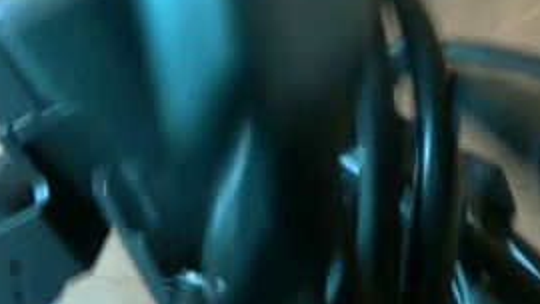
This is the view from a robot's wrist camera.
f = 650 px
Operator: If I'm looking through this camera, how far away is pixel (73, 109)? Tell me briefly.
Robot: It's about 25.6 centimeters away.
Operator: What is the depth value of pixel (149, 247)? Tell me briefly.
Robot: The camera is 19.9 centimeters from pixel (149, 247).
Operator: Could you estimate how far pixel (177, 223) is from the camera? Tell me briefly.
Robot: Pixel (177, 223) sits about 19.5 centimeters away.
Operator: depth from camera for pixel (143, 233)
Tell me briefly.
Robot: Its depth is about 19.6 centimeters.
